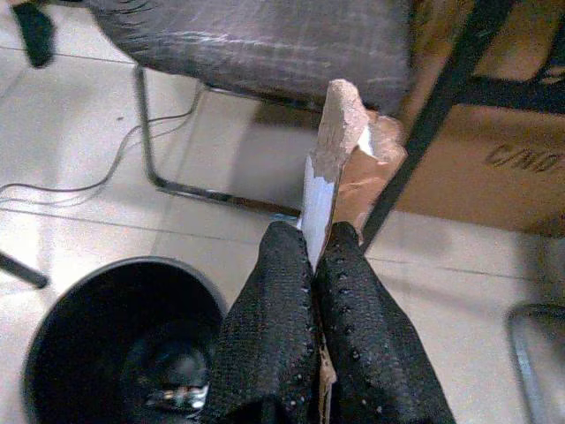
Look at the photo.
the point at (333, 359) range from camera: 2.4 inches
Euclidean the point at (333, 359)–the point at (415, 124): 17.1 inches
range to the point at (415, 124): 17.6 inches
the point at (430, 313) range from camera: 30.3 inches
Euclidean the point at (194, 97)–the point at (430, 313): 33.9 inches
